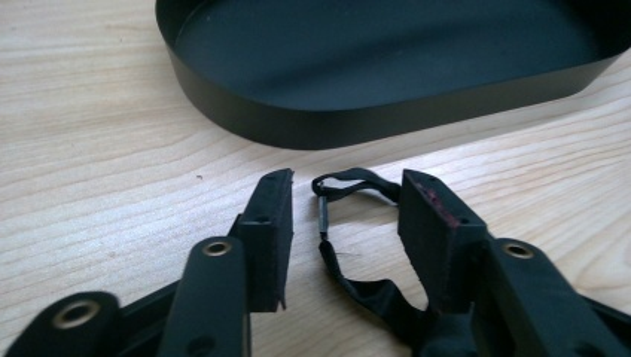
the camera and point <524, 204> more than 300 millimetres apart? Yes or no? no
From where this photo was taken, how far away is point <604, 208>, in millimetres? 161
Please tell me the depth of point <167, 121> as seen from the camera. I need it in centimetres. 16.2
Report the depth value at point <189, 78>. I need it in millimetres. 148
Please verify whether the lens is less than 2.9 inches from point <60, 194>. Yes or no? no
